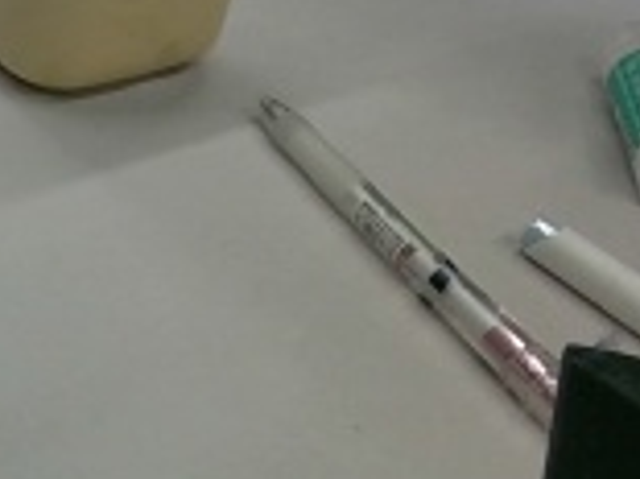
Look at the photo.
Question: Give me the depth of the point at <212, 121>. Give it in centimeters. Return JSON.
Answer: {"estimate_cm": 29.1}

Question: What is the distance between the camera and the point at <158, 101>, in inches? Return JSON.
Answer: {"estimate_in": 11.4}

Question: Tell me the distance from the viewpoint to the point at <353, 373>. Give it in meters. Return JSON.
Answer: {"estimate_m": 0.216}

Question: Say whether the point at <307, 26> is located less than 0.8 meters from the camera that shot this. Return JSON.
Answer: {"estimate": true}

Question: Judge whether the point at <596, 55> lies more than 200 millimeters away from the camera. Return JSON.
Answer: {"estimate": true}

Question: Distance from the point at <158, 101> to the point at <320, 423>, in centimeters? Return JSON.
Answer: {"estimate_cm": 13.5}

